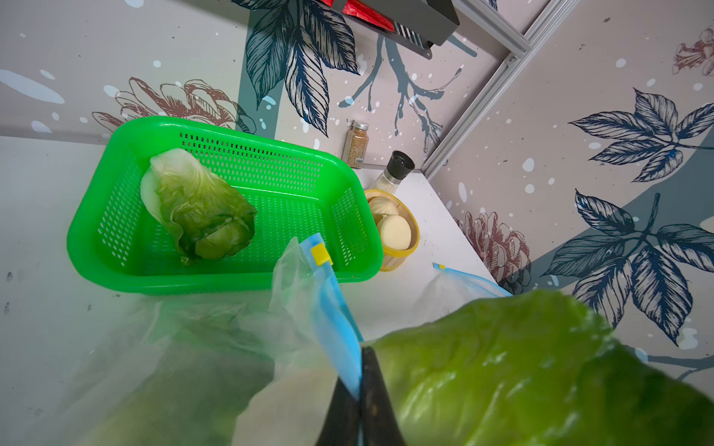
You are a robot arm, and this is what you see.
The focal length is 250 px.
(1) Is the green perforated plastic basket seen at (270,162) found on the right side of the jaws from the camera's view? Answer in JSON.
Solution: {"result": false}
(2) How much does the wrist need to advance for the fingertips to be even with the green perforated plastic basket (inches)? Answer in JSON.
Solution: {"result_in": 15.9}
